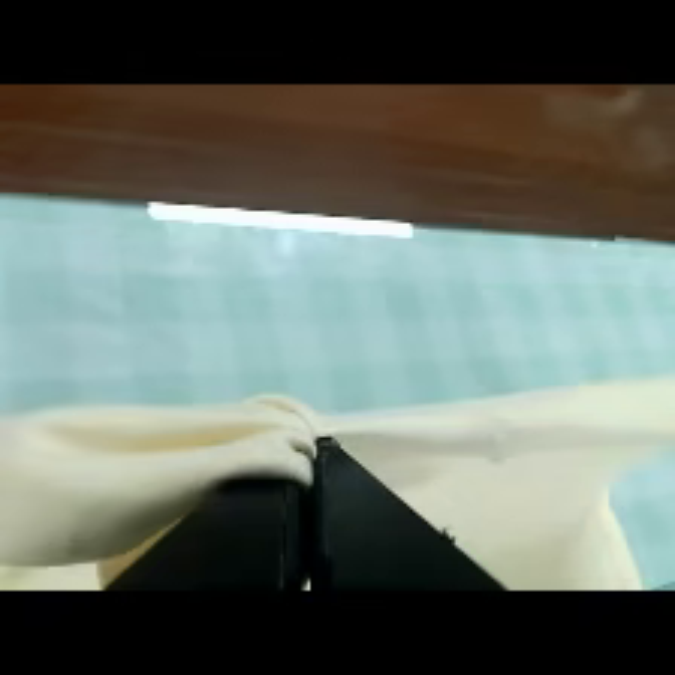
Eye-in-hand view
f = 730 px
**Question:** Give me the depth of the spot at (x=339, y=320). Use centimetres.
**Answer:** Approximately 58.7 centimetres

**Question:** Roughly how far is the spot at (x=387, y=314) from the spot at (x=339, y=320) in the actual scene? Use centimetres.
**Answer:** Approximately 4.9 centimetres

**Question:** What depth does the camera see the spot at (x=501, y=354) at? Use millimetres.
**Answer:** Approximately 657 millimetres

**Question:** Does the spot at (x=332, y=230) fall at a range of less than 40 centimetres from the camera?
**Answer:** No

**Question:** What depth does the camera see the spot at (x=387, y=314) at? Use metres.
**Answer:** Approximately 0.613 metres

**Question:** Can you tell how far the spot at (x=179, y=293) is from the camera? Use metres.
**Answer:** Approximately 0.528 metres

